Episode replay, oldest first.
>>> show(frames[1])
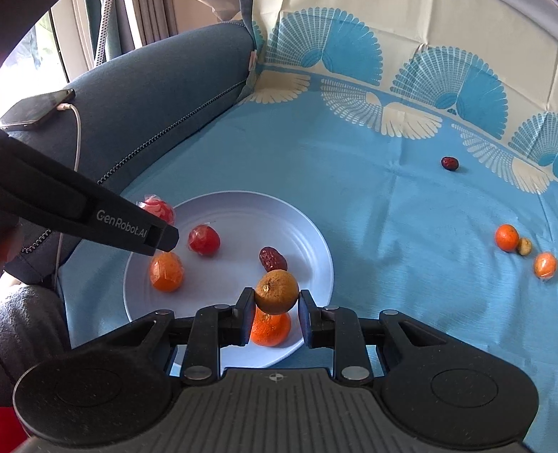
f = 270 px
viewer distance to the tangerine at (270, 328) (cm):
19.7
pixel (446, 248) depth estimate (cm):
27.3
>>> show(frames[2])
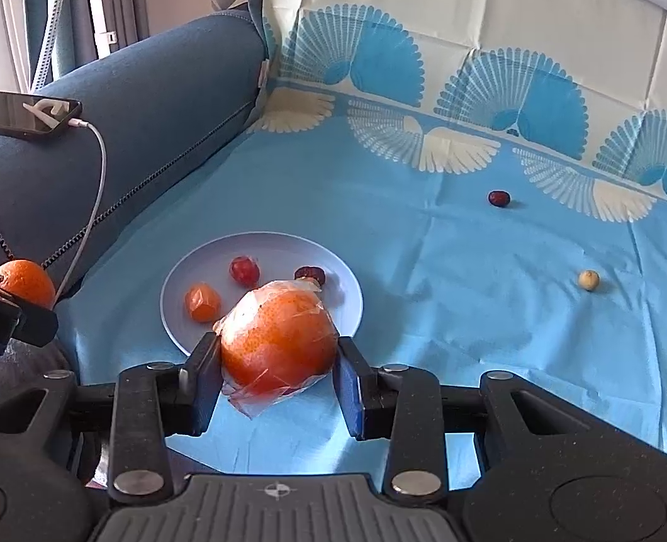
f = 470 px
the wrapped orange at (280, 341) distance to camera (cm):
12.5
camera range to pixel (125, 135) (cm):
50.7
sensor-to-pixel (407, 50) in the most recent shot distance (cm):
72.8
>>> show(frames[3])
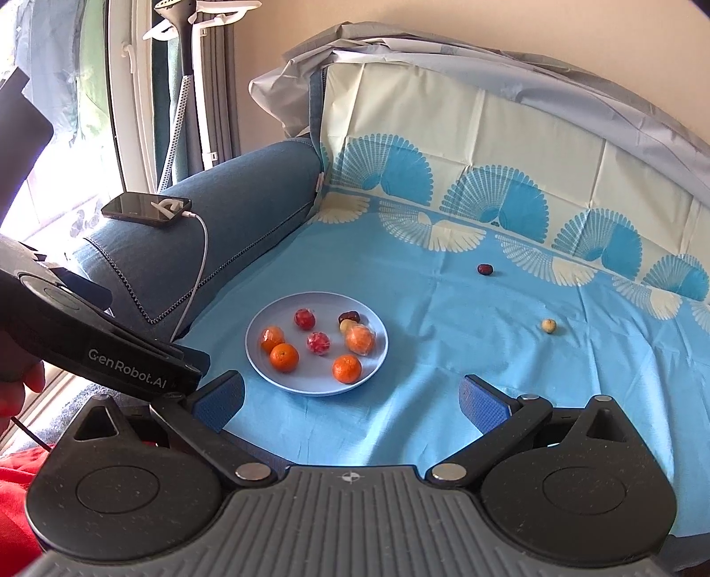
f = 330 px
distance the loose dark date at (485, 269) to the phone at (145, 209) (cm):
62.9
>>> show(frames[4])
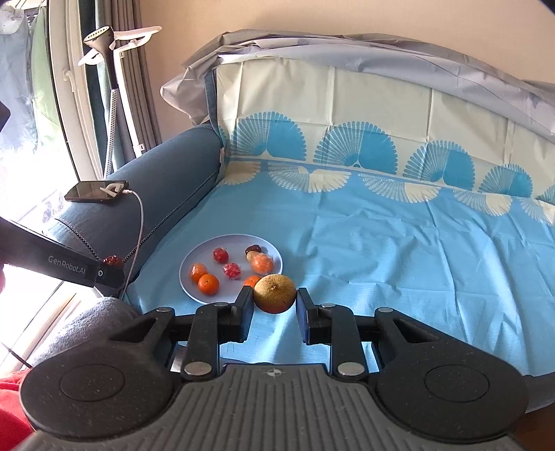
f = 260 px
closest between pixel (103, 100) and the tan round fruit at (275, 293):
tan round fruit at (275, 293)
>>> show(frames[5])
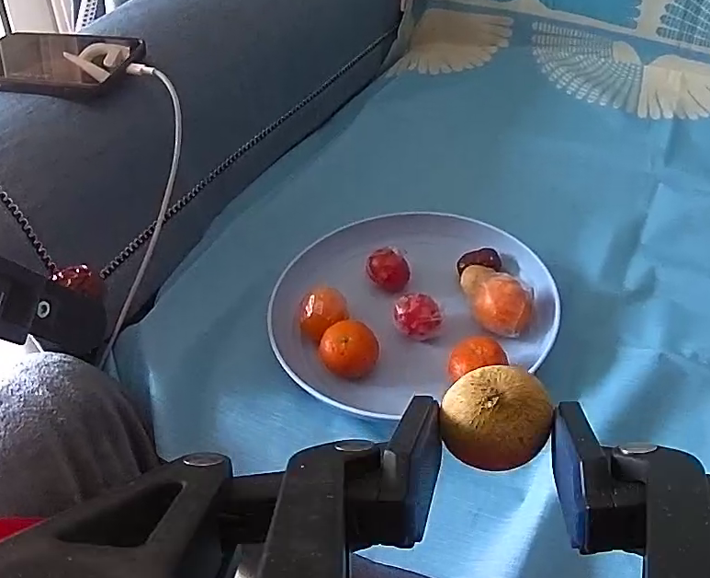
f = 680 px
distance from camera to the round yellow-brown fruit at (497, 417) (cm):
12.4
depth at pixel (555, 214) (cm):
55.4
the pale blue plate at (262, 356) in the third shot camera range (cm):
43.6
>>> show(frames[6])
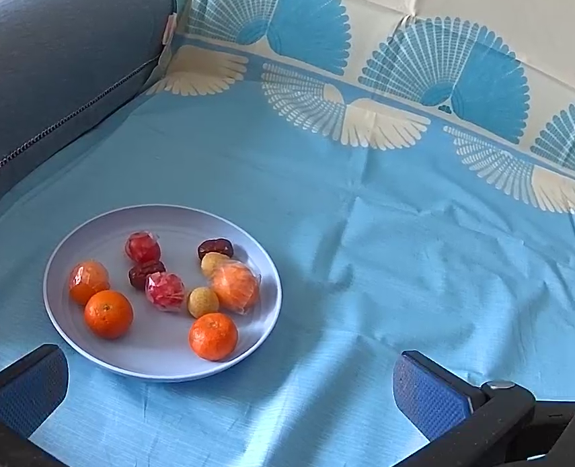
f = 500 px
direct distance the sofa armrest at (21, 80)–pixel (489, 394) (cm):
52.1
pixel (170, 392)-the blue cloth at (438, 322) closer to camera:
pixel (170, 392)
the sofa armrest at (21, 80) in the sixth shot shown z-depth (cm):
45.8
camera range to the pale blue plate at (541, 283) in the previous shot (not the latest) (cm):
46.8
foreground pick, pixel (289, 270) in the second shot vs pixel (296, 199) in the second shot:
pixel (289, 270) in the second shot
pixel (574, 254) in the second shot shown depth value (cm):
57.4
